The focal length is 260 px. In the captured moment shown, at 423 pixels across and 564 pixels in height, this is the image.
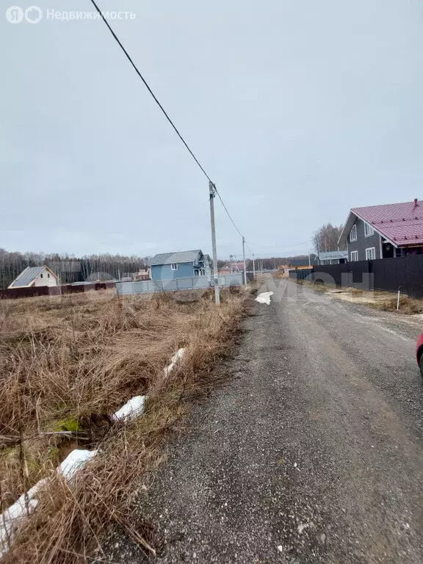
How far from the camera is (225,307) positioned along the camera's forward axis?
10445 mm

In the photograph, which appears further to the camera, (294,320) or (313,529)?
(294,320)

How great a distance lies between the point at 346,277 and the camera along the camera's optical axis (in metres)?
19.9

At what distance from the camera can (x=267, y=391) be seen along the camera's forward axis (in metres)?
3.68

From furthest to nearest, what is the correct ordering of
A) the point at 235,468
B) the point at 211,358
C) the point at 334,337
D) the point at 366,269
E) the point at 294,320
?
the point at 366,269
the point at 294,320
the point at 334,337
the point at 211,358
the point at 235,468

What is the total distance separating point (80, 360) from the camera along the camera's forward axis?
4.51m

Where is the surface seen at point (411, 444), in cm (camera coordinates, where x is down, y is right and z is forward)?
(152, 187, 244)

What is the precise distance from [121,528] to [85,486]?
43 centimetres

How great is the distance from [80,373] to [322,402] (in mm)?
3485

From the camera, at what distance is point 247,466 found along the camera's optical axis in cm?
227

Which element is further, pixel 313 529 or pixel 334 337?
pixel 334 337

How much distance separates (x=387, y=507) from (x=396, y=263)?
13.4 meters

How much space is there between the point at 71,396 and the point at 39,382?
570 millimetres

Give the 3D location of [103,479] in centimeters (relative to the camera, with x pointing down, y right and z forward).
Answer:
(158, -86, 208)

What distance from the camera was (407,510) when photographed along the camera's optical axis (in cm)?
177

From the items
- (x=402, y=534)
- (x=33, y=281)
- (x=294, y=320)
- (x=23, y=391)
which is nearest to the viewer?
(x=402, y=534)

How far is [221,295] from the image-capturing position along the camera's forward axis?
15.9 meters

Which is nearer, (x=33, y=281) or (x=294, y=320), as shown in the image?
(x=294, y=320)

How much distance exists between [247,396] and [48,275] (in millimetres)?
60071

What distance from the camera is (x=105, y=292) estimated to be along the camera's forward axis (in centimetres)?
2900

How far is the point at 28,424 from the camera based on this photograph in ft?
9.68

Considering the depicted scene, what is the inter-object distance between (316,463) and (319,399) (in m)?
1.23

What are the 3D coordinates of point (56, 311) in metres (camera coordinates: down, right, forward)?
(1.55, -8.10, 13.57)
